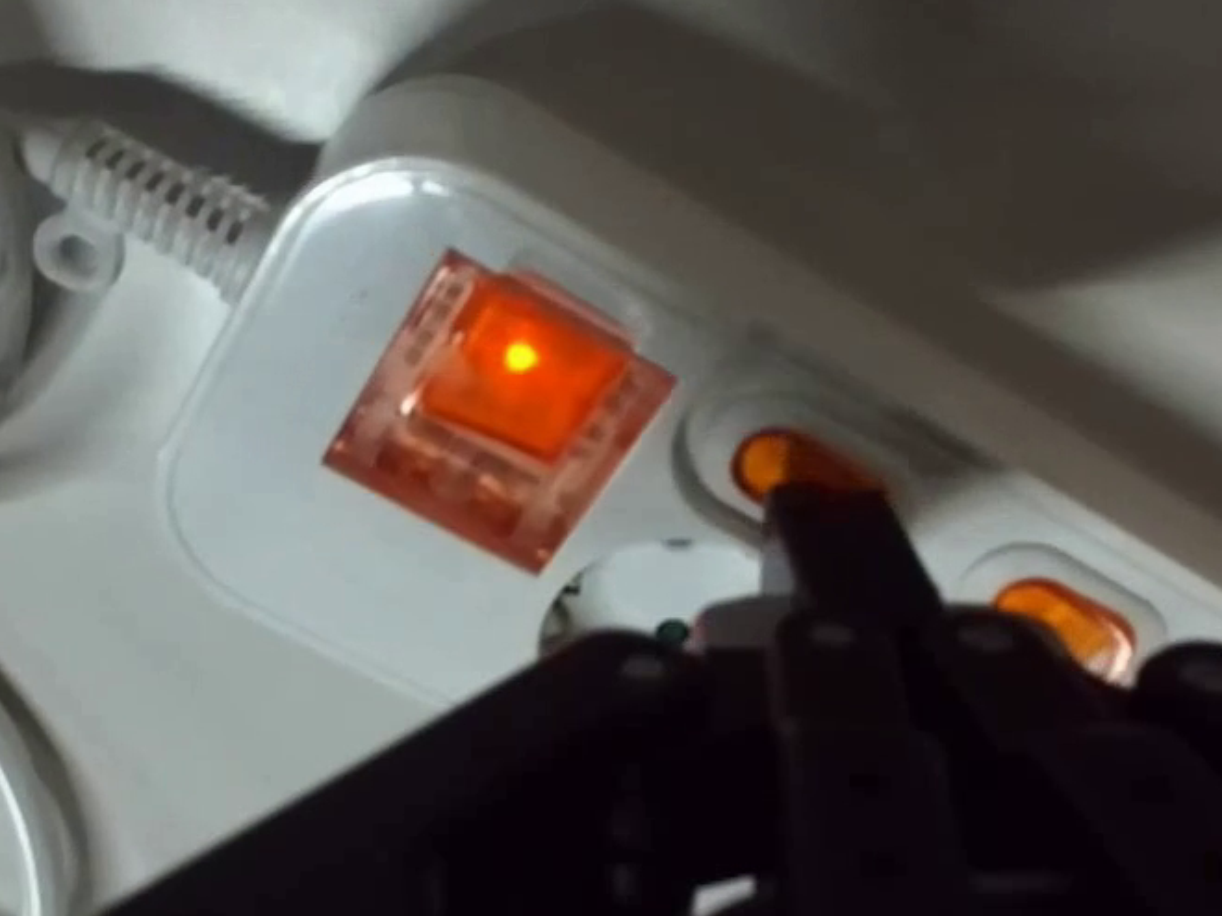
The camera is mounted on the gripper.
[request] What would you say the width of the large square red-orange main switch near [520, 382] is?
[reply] 33 millimeters
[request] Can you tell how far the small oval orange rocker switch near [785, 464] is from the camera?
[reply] 175 millimeters
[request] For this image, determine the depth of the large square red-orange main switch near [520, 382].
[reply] 170 millimeters
